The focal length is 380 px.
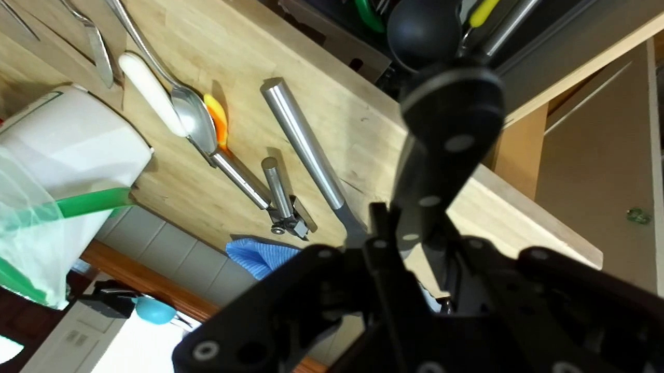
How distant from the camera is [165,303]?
0.676 m

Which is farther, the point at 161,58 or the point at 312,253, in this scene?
the point at 161,58

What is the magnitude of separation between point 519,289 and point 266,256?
59.6cm

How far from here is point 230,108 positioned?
0.403 m

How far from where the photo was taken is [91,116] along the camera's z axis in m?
0.486

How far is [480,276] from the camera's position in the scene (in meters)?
0.103

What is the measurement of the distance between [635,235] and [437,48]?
54.3 cm

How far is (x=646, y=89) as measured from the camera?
0.864 meters

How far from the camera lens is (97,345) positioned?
3.907 m

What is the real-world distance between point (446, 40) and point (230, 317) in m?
0.397

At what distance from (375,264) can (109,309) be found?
28.70 inches

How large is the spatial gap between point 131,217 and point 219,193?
0.361 meters

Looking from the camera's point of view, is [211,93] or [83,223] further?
[83,223]

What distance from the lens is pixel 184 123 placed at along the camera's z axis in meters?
0.430

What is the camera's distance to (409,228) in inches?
5.72

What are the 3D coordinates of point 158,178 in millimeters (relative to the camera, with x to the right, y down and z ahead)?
(-301, -16, 653)

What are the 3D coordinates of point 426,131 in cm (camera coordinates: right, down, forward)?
(2.3, -1.4, 9.4)

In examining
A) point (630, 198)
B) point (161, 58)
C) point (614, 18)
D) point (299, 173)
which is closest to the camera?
point (614, 18)

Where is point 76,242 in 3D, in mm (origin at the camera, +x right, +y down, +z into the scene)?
(-313, 66, 461)

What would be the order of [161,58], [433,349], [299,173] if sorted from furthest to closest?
1. [299,173]
2. [161,58]
3. [433,349]

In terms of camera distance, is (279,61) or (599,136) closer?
(279,61)

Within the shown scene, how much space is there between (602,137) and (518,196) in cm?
74.1

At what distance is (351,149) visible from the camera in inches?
14.78
